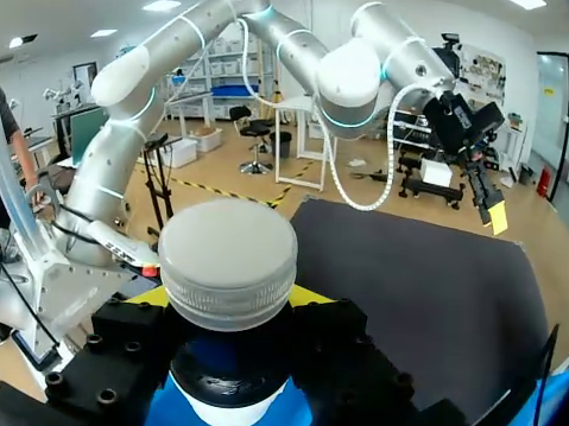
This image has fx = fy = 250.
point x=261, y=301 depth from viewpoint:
7 centimetres.
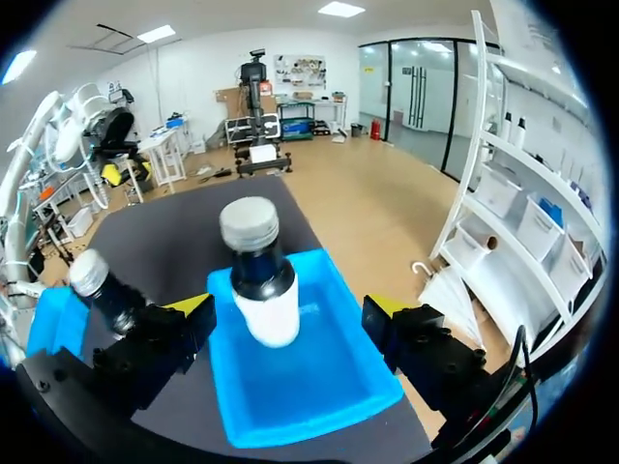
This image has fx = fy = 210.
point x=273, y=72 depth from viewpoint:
322 centimetres.
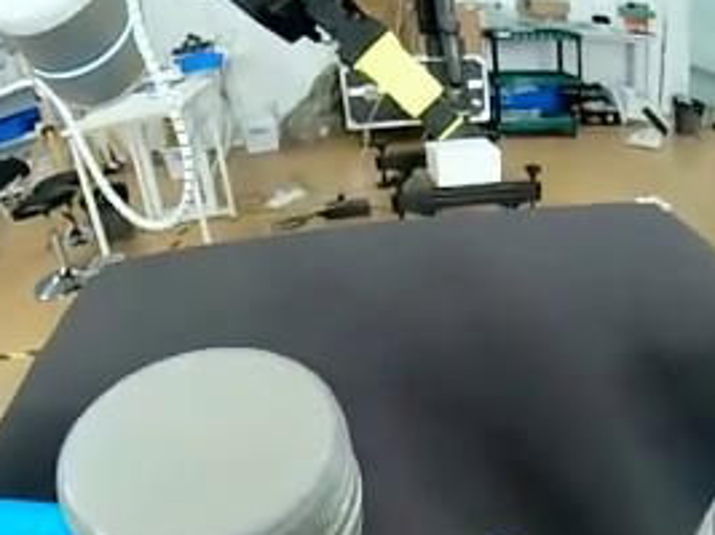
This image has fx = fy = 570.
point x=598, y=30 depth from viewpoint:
380 centimetres.
